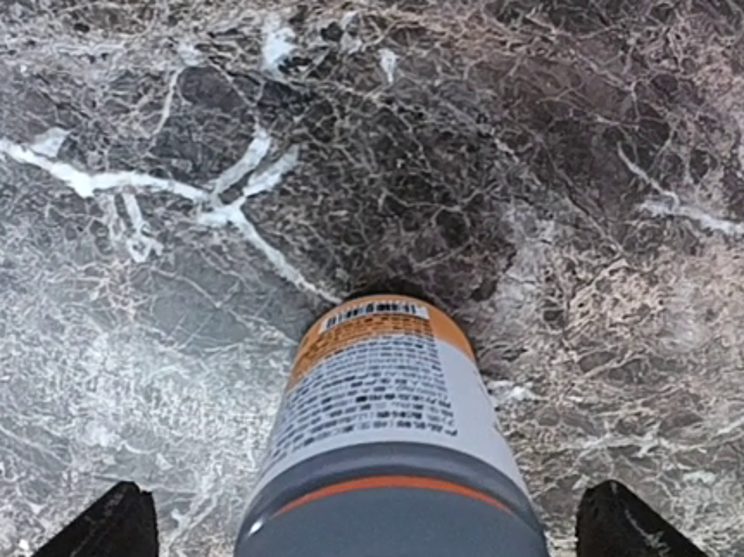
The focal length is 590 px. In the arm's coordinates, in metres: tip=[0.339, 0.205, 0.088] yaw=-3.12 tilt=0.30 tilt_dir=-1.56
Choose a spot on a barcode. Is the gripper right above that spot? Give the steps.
Barcode: at (368, 309)
Where the gripper would land: (367, 361)
Error right in the picture ~ 0.000 m
Error up in the picture ~ 0.021 m
Picture right, in the arm's axes = (cos(yaw), sin(yaw)) = (cos(-3.12), sin(-3.12)) = (-1.000, -0.022)
Picture up, in the arm's axes = (-sin(yaw), cos(yaw)) = (0.022, -1.000)
Move = error right * picture right + error up * picture up = 0.000 * (-1.000, -0.022) + 0.021 * (0.022, -1.000) = (0.000, -0.021) m
New position = tip + move = (0.339, 0.205) + (0.000, -0.021) = (0.339, 0.184) m
Distance to move = sqrt(0.000**2 + (-0.021)**2) = 0.021 m
Lined up (within 0.02 m)? 0.021 >= 0.02, so no
